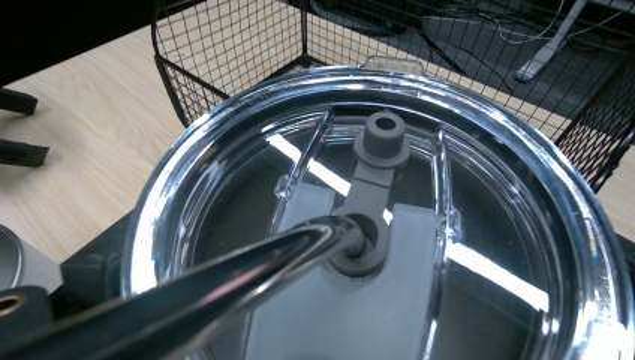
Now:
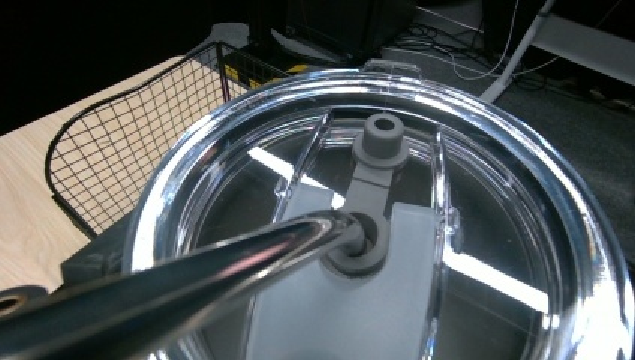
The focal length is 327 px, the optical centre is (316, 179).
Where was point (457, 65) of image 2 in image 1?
[503, 30]
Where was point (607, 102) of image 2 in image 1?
out of view
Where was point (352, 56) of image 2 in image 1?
[392, 24]
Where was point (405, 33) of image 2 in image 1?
[445, 2]
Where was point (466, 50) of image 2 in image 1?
[513, 15]
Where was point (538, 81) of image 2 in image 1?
[595, 43]
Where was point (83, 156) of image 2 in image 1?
hidden
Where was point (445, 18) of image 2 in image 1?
out of view
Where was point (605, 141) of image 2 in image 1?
out of view
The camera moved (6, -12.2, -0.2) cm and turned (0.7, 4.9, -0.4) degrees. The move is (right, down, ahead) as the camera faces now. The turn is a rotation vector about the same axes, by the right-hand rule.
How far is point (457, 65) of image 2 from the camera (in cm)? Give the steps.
Same point in image 1: (503, 30)
Lens distortion: small
With the camera's turn undone = (503, 30) rotated by (-0.7, -4.9, 0.4) degrees = (468, 42)
Shift in y = 42 - 65 = -23 px
Pixels from centre = 42 - 179 = -137 px
Depth = (focal length · move down - pixels from centre · move ahead) / shift = (327 · (-12.2) - (-137) · (-0.2)) / (-23) = (-3989.4 - 27.4) / (-23) = -4016.8 / (-23) = 174.6 cm
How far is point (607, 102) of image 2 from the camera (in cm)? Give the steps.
Same point in image 1: out of view, so can't triangulate
Depth ≈ 169.4 cm
